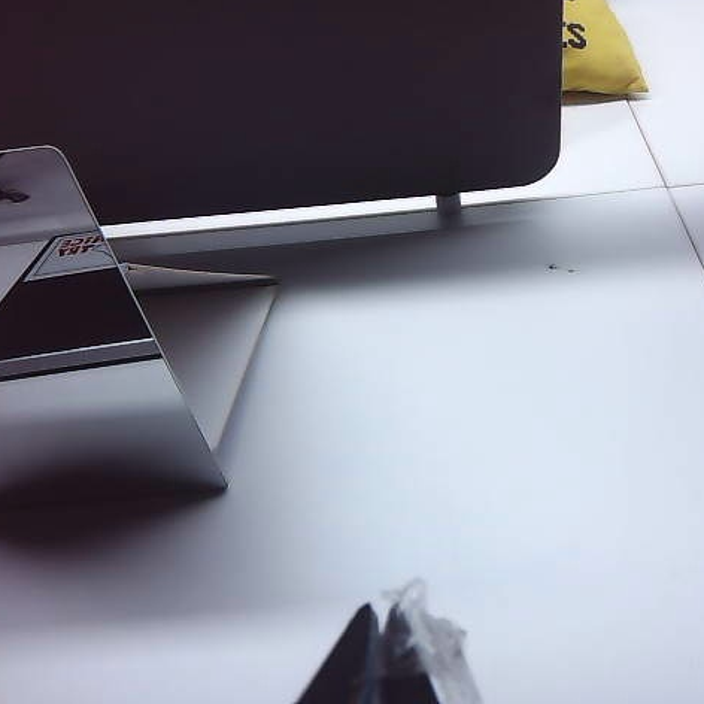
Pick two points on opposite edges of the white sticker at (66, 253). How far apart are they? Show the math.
Actual size ≈ 1.9 cm
Endpoints: (64, 235), (70, 274)
Apparent size = √((70 − 64)² + (274 − 235)²) = 39 px
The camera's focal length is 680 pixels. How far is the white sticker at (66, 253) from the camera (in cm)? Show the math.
Distance = focal length × actual size / apparent size = 680 × 1.9 / 39 = 33.1 cm
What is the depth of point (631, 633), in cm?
34.7
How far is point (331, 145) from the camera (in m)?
0.587
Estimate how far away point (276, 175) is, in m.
0.608
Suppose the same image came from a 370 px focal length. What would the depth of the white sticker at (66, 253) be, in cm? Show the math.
Distance = focal length × actual size / apparent size = 370 × 1.9 / 39 = 18.0 cm
